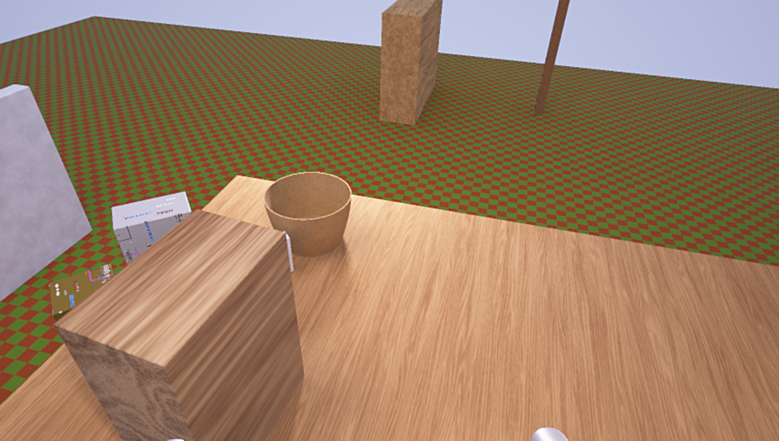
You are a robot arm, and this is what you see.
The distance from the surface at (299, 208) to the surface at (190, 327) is 47.3 centimeters.
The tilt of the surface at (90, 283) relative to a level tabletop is 0 deg.
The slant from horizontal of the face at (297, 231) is 81 deg.
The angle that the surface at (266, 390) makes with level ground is 90 deg.
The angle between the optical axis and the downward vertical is 54 deg.
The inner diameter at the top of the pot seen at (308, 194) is 13.2 centimeters.
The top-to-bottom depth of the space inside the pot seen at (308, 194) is 7.8 centimeters.
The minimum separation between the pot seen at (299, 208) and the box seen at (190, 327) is 17.5 centimeters.
